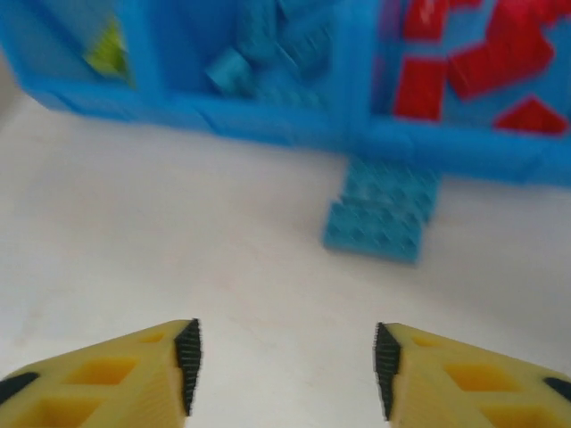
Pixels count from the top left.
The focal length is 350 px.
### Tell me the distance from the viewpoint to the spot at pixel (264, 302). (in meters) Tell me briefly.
Seen from the camera, the spot at pixel (264, 302) lies at a depth of 0.248 meters.

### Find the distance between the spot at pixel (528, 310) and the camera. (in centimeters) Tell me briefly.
The distance between the lens and the spot at pixel (528, 310) is 21.0 centimeters.

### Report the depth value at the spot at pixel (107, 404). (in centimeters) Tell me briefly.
In camera coordinates, the spot at pixel (107, 404) has a depth of 5.5 centimeters.

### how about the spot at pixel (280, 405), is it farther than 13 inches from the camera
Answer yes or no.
no

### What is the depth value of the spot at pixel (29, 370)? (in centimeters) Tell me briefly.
The depth of the spot at pixel (29, 370) is 6.5 centimeters.

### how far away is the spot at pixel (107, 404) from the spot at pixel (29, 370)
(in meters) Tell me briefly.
Between the spot at pixel (29, 370) and the spot at pixel (107, 404), the distance is 0.022 meters.

